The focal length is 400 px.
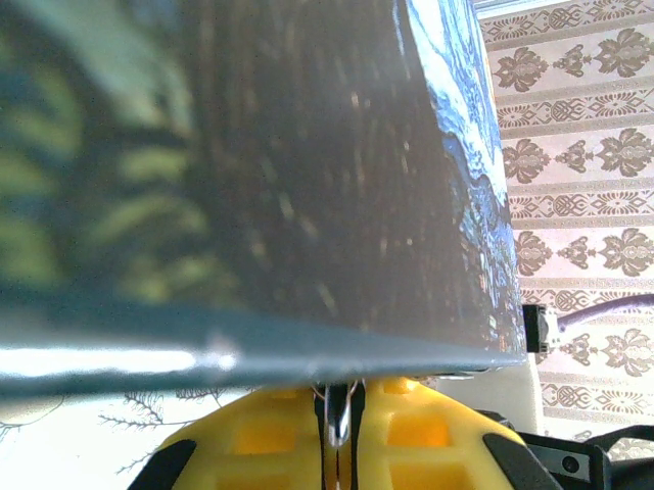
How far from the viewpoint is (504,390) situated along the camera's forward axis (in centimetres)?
18.6

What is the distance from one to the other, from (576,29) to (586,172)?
0.213 metres

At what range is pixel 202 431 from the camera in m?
0.066

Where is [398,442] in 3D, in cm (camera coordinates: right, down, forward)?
(1.2, 3.5, 7.0)

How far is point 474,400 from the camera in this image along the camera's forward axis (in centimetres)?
19.1

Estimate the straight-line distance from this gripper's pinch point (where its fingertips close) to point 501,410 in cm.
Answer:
12.6

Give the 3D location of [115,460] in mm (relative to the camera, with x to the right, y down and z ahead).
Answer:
(-60, 60, 109)

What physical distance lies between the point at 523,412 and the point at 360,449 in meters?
0.154

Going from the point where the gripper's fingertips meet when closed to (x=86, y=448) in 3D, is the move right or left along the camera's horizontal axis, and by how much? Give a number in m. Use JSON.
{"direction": "left", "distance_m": 0.065}

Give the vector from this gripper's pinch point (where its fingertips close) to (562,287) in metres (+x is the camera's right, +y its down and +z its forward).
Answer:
(0.342, 0.027, 0.491)

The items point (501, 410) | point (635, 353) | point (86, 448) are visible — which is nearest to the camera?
point (86, 448)

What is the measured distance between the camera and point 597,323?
0.569 metres

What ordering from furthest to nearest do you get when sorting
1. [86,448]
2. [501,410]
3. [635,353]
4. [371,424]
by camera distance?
1. [635,353]
2. [501,410]
3. [86,448]
4. [371,424]

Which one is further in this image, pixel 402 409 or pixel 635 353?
pixel 635 353

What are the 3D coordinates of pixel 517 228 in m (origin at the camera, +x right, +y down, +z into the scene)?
(0.287, -0.027, 0.608)

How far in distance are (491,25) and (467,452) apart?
0.720 m

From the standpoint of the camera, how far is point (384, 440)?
6.3cm

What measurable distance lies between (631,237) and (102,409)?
66.4 centimetres

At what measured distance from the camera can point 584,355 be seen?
1.885 feet

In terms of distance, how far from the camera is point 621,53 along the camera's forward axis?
0.561m

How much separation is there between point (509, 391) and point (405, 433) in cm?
14.0

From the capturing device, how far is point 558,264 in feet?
1.927

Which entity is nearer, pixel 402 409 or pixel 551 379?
pixel 402 409

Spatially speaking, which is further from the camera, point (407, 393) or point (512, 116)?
point (512, 116)

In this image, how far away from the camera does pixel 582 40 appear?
1.897 feet

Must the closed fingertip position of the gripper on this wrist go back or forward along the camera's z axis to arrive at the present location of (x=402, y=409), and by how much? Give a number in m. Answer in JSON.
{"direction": "back", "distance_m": 0.022}
